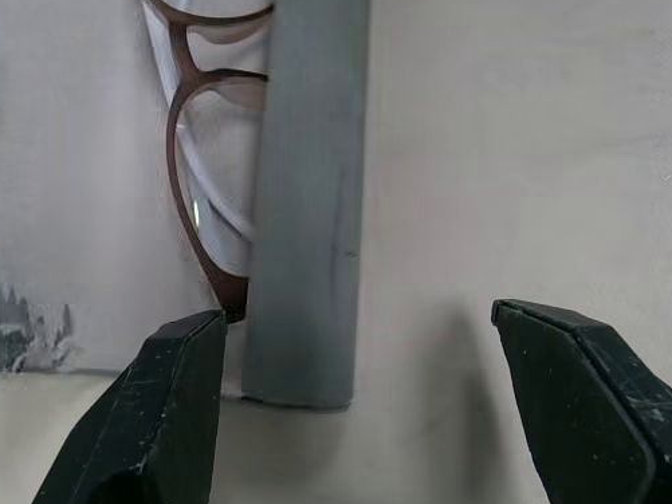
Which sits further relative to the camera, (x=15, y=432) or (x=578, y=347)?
(x=15, y=432)

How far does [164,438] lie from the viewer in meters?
0.064

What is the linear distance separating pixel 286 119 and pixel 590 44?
0.239 feet

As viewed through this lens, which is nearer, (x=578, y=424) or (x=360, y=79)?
(x=578, y=424)

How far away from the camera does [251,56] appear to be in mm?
135

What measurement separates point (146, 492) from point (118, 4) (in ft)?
0.435

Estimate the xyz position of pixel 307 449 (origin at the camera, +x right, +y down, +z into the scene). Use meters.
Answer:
(-0.006, 0.044, 0.116)

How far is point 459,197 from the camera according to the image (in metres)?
0.123

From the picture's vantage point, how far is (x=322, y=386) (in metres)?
0.114

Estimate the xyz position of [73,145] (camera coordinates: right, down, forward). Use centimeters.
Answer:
(-6.8, -2.7, 13.2)

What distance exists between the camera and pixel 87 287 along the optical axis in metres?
0.124

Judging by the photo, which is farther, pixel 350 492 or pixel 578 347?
pixel 350 492

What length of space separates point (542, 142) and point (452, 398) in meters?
0.061

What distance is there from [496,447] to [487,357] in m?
0.018

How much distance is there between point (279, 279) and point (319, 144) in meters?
0.032

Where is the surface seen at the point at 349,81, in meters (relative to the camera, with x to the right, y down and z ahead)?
(0.003, -0.040, 0.126)

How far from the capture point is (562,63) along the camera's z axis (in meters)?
0.127

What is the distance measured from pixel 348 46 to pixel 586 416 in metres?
0.095

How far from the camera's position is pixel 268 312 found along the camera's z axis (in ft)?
0.375

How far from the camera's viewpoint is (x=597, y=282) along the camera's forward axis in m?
0.115

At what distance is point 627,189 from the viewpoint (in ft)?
0.387
